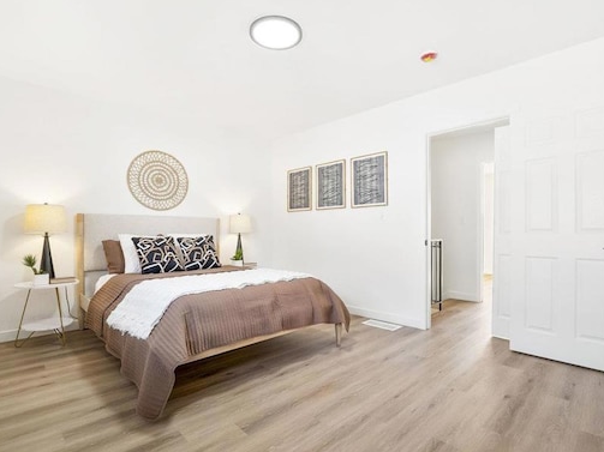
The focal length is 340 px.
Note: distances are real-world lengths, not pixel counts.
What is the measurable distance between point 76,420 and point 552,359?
11.1 feet

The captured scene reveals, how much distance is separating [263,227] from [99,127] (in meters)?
2.50

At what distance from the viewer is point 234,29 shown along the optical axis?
2.45 meters

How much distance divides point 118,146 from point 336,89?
2.57 metres

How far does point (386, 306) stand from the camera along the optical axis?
391 centimetres

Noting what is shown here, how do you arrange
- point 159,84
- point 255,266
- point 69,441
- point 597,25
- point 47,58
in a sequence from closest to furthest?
point 69,441 < point 597,25 < point 47,58 < point 159,84 < point 255,266

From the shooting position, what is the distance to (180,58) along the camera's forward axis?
112 inches

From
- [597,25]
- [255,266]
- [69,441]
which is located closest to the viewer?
[69,441]

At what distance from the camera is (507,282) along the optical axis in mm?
3222

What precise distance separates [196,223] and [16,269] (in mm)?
1848

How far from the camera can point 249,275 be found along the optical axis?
3.01 meters

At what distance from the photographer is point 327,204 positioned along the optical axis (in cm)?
457

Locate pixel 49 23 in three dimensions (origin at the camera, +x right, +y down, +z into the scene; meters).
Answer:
(-1.76, -1.41, 2.37)

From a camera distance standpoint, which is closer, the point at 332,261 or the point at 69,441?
the point at 69,441

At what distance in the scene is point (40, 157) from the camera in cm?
342

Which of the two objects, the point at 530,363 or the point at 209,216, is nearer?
the point at 530,363

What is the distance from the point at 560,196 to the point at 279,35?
252 centimetres

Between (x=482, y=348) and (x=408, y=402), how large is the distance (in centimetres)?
131

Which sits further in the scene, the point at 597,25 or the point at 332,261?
the point at 332,261

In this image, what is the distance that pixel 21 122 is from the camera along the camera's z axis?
131 inches

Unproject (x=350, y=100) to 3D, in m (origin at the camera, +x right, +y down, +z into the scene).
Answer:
(0.54, -1.40, 3.78)

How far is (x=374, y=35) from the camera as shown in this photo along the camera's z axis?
2517 millimetres

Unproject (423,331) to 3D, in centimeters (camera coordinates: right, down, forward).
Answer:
(126, 110, 349)
